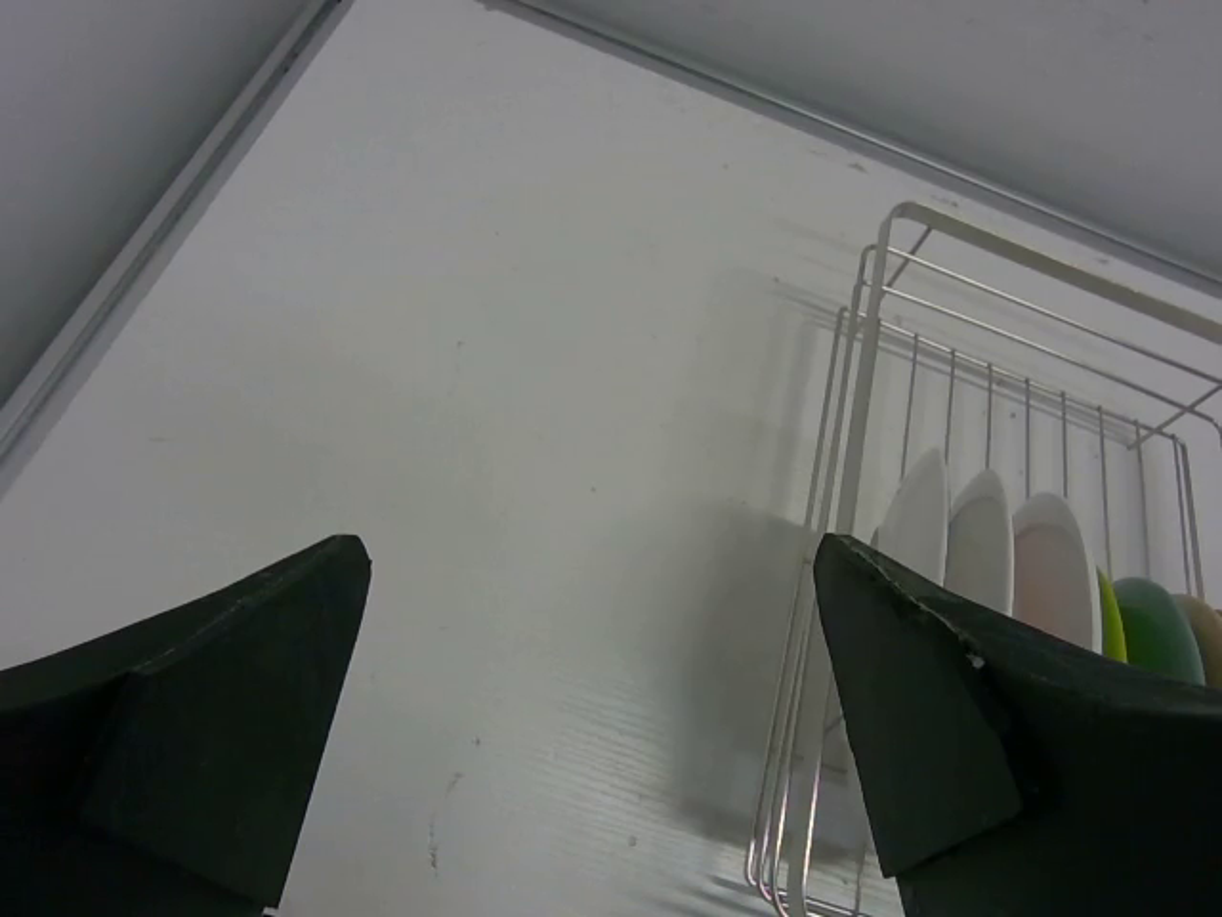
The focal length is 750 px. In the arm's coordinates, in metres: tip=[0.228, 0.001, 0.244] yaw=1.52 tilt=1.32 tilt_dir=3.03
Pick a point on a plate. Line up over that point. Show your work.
Plate: pixel (1054, 564)
Going straight down, the gripper lands at: (498, 707)
Offset right in the image ≈ 0.213 m
Offset up in the image ≈ 0.042 m
Image right, in the arm's axes = (cos(yaw), sin(yaw)) = (cos(1.52), sin(1.52)) = (0.051, 0.999)
Image up, in the arm's axes = (-sin(yaw), cos(yaw)) = (-0.999, 0.051)
Move = offset right × image right + offset up × image up = 0.213 × (0.051, 0.999) + 0.042 × (-0.999, 0.051) = (-0.031, 0.215) m
Goal = tip + move = (0.228, 0.001) + (-0.031, 0.215) = (0.197, 0.216) m
Length of the move = √((-0.031)² + 0.215²) = 0.217 m
Already lined up (within 0.02 m)? 0.217 ≥ 0.02, so no
